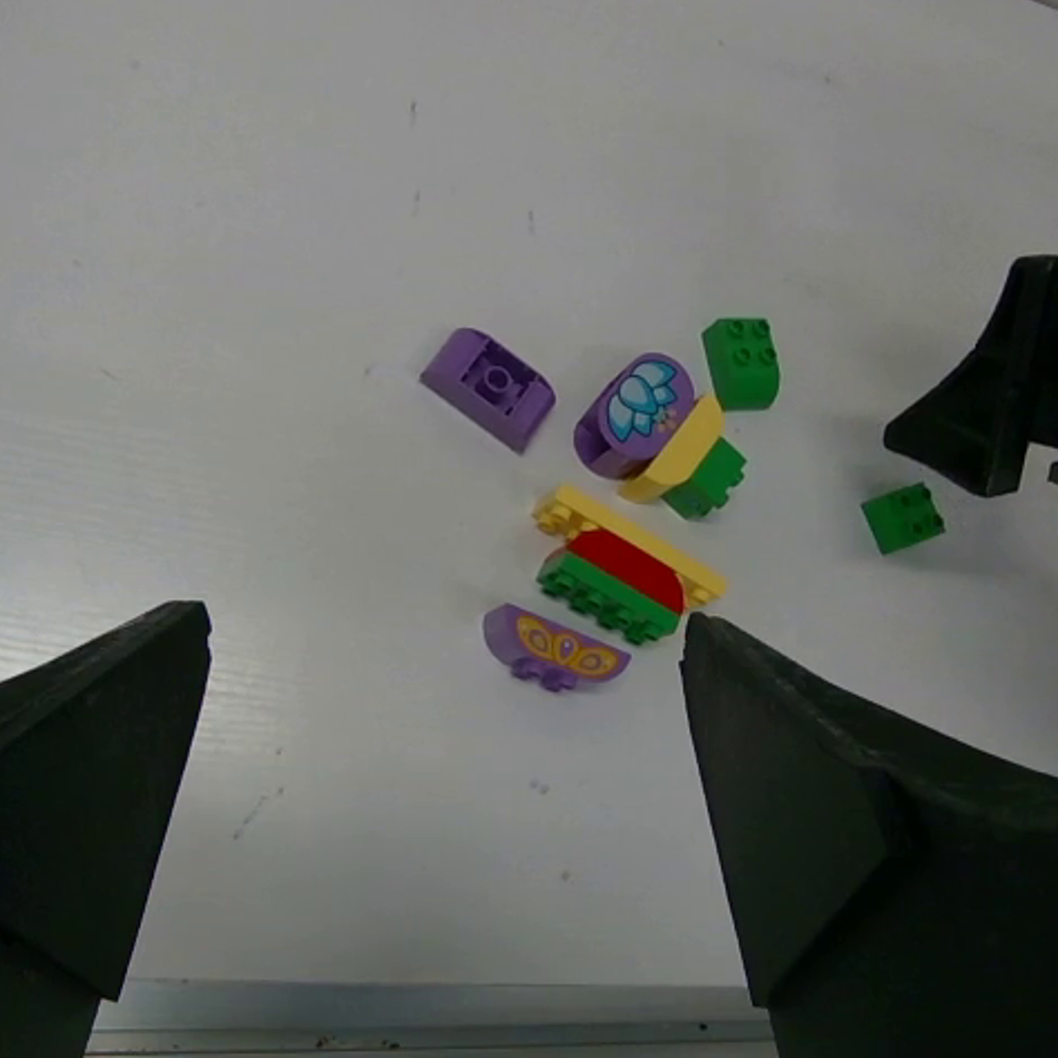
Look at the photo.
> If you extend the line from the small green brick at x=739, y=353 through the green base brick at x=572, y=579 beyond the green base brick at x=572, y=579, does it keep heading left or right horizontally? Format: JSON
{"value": "left"}
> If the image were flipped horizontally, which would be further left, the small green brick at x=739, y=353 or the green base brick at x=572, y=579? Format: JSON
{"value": "the small green brick"}
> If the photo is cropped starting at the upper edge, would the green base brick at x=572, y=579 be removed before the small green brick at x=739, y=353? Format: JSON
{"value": "no"}
